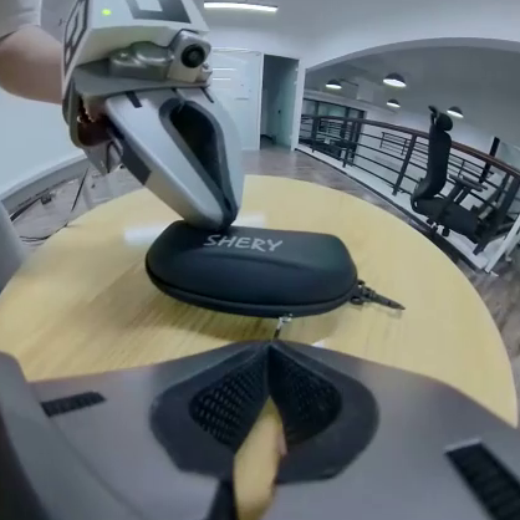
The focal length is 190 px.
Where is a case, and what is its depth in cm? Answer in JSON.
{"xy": [244, 270], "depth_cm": 10.8}
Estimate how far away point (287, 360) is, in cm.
9.2
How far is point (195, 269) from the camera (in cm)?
10.9
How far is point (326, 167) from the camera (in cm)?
337.3
